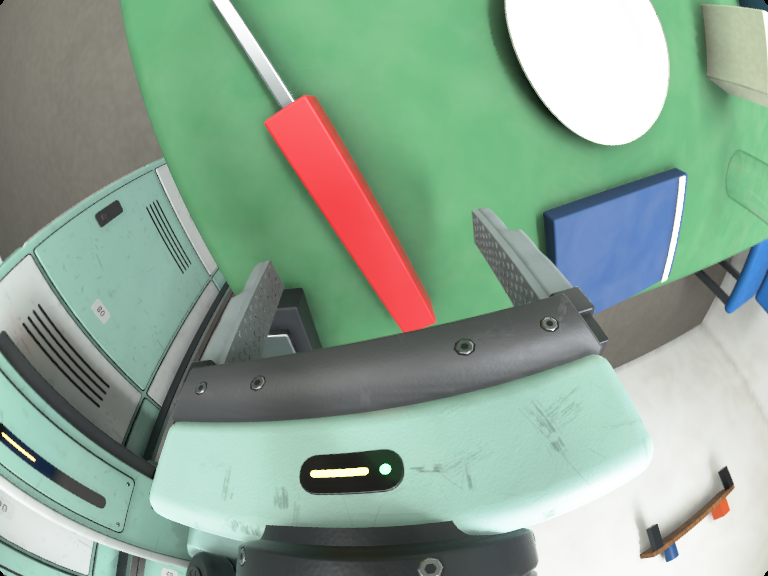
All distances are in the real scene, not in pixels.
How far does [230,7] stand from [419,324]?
0.253 m

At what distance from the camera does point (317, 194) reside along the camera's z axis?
0.503 ft

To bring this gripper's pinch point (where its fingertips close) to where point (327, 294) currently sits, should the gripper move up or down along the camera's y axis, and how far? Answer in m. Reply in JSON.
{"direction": "down", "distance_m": 0.026}

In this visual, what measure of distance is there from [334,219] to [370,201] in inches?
0.93

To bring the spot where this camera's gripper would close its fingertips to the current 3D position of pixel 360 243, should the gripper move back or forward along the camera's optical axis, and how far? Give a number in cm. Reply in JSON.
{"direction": "forward", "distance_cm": 2.3}

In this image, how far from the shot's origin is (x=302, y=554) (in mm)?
26

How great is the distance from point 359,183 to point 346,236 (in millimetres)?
34

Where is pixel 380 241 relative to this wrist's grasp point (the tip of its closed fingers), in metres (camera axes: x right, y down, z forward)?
(0.005, -0.008, 0.023)

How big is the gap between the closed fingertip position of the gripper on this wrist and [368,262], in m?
0.032

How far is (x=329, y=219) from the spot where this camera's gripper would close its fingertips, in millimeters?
34

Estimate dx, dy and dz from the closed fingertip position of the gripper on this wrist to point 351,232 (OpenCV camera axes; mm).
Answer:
(-13, -13, 18)

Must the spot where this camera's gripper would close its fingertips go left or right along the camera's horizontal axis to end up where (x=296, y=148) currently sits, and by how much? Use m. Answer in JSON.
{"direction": "left", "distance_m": 0.040}

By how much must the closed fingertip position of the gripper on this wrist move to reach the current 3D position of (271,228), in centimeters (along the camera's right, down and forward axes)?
(-7.4, -2.2, 4.2)

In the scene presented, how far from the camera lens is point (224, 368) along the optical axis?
0.071m

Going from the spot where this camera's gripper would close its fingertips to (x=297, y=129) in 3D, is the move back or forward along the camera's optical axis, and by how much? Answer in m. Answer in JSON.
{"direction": "back", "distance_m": 0.021}

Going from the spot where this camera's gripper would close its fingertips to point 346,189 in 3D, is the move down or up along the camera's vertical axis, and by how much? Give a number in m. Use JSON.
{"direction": "up", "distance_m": 0.034}

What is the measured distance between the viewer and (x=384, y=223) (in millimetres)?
173

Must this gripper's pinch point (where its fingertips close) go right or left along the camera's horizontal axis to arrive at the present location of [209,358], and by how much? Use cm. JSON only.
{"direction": "left", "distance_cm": 6.1}

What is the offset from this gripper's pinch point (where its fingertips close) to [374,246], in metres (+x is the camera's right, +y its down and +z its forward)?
(0.001, -0.005, 0.025)

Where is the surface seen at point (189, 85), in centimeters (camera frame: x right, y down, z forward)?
(-12.6, -13.2, 12.3)
